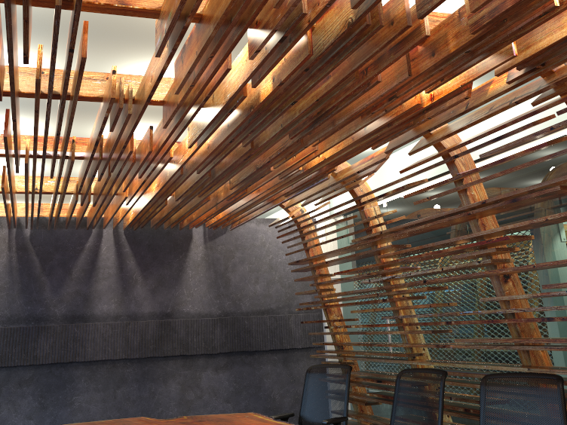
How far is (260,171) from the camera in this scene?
19.8ft

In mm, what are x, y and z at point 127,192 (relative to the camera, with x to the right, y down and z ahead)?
(-1607, -205, 6850)

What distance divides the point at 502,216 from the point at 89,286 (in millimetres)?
5280

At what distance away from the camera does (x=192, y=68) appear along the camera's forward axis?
3441mm

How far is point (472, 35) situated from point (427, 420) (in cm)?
321

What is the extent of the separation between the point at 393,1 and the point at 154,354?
22.6ft

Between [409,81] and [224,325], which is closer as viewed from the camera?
[409,81]

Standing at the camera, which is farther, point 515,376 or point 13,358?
point 13,358

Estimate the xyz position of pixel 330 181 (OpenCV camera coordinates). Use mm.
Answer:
(473, -316, 6714)

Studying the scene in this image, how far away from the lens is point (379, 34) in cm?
332

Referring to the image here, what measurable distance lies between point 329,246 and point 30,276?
416 centimetres

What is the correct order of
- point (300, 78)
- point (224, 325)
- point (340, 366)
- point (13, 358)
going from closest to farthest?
1. point (300, 78)
2. point (340, 366)
3. point (13, 358)
4. point (224, 325)

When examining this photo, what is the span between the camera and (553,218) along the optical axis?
13.9 feet

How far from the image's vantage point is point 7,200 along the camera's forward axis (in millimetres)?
7013

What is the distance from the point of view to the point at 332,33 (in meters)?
3.21

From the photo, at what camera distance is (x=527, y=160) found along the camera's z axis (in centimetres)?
620

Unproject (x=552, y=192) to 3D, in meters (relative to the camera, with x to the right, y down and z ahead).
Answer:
(1.67, -0.13, 4.19)

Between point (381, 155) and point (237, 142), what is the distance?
4.52 feet

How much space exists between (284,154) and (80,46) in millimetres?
2346

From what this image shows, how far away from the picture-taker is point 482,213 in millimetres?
4930

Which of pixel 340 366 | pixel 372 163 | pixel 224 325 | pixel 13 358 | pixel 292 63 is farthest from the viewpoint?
pixel 224 325

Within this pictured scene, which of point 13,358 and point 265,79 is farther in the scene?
point 13,358

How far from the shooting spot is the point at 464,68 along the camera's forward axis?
3682 millimetres
